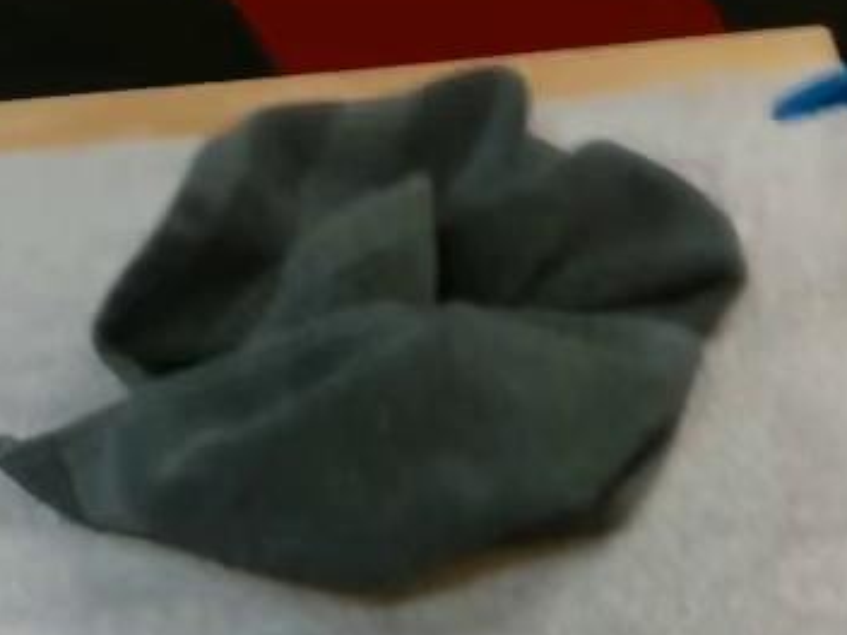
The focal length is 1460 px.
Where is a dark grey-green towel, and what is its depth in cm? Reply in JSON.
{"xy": [403, 335], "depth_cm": 47.4}
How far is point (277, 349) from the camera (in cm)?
49.5
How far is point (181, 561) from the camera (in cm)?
51.0
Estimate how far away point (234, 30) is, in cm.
89.2
